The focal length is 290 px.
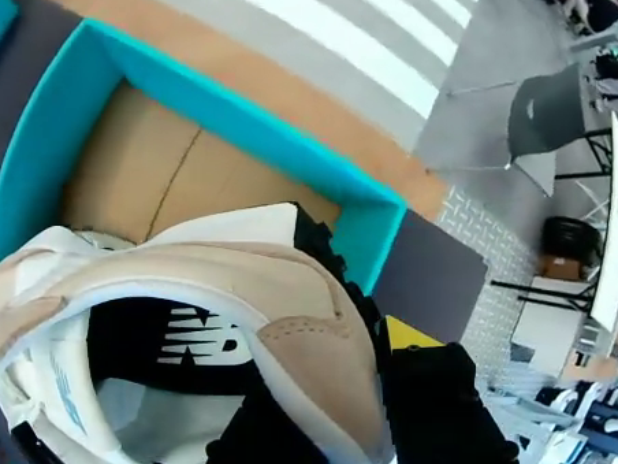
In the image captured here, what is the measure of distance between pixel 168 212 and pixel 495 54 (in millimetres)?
2232

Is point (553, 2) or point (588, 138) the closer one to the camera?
point (588, 138)

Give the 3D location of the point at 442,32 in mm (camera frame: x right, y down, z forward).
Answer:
(759, -1224, 1306)

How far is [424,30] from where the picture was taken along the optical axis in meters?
1.27

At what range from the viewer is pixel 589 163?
191.5cm

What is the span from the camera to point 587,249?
4.192 feet

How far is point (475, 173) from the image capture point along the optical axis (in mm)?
1412

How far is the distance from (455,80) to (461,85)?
0.05 meters

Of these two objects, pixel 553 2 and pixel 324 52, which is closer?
pixel 324 52

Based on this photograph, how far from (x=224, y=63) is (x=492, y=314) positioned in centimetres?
201.3

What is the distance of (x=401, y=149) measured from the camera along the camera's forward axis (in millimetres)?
1275

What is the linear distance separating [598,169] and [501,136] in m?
2.13

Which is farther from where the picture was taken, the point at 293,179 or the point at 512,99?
the point at 512,99

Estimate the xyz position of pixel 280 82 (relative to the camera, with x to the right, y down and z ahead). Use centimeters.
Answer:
(-14.1, -62.3, 110.6)

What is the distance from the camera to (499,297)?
4.990 ft

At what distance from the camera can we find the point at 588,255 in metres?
1.27

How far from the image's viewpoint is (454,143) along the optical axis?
1.36 meters

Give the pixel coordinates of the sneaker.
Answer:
(182, 329)
